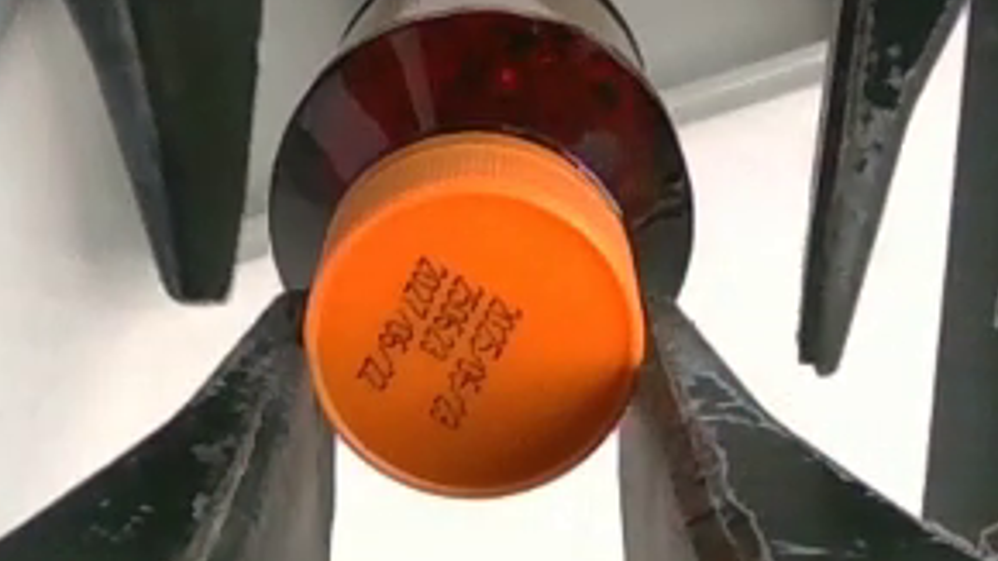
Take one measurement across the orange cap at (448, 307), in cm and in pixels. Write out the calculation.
Physical size ≈ 2.9 cm
Edge pixels: (317, 270), (641, 362)
Apparent size = √((641 − 317)² + (362 − 270)²) = 337 px
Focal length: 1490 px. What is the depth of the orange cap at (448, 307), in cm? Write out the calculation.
Depth = focal length × physical size / apparent size = 1490 × 2.9 / 337 = 12.8 cm
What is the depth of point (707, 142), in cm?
45.9
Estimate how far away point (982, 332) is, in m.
0.45
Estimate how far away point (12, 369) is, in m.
0.41
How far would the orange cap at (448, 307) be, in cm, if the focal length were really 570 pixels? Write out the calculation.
Depth = focal length × physical size / apparent size = 570 × 2.9 / 337 = 4.9 cm
